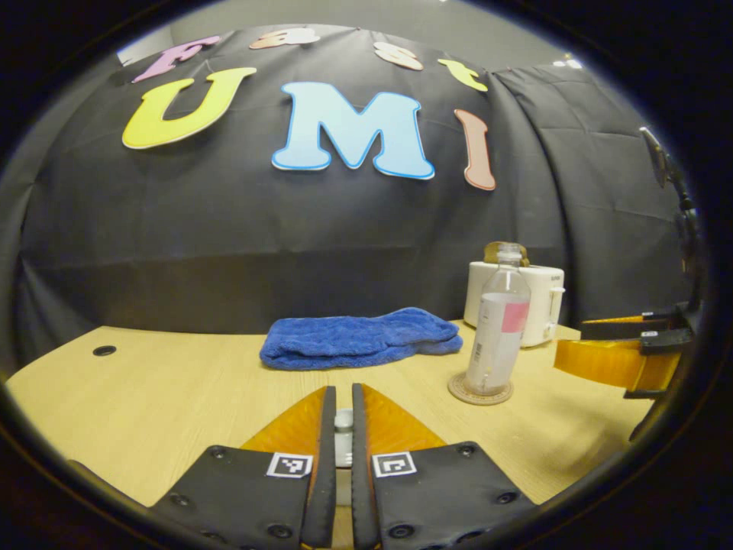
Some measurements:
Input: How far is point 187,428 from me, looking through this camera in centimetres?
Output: 15 centimetres from the camera.
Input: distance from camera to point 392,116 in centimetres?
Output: Its depth is about 51 centimetres.
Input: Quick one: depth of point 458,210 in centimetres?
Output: 59 centimetres.
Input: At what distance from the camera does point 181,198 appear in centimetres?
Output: Estimated at 38 centimetres.
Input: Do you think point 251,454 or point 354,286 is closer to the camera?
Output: Point 251,454, by the look of it.
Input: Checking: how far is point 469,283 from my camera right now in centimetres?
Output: It's roughly 58 centimetres from the lens.
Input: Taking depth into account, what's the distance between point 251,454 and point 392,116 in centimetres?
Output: Around 72 centimetres.
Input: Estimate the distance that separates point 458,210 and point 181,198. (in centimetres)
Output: I'd say 66 centimetres.
